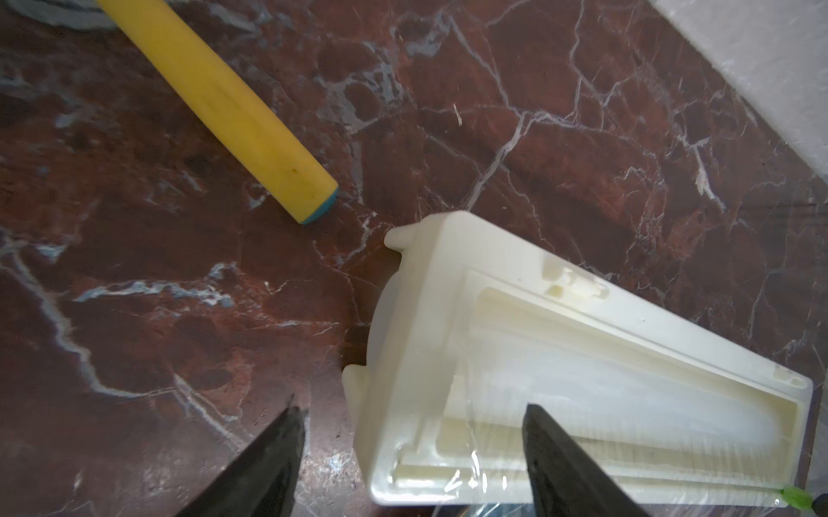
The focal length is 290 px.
To hide the yellow handle at (x=231, y=110), which half of the photo should you cover, the right or left?
left
Is the yellow handle at (x=231, y=110) inside a full-height crop that spans from the image's right edge to the gripper?
no
